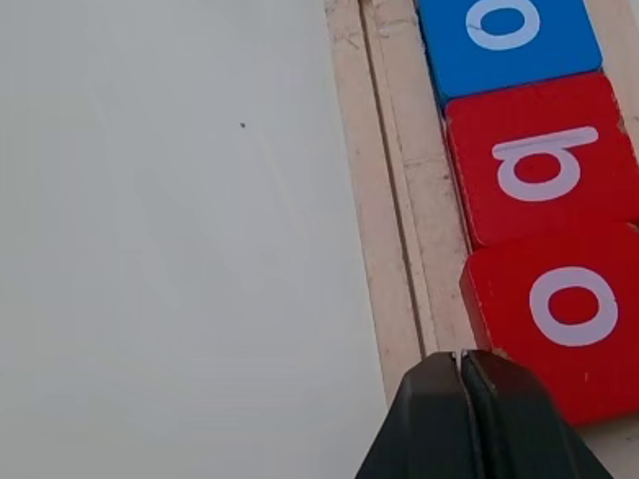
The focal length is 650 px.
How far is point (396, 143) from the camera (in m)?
0.13
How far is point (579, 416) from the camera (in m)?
0.10
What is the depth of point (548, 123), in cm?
11.7
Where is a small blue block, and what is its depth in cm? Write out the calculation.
Position in the image: (505, 20)
Edges: (425, 41), (582, 5)
Span in pixels = sqrt((582 - 425)**2 + (41 - 5)**2) = 161 px
Real span ~ 3.2 cm
Distance = focal length * real span / span in pixels = 650 * 3.2 / 161 = 12.9 cm
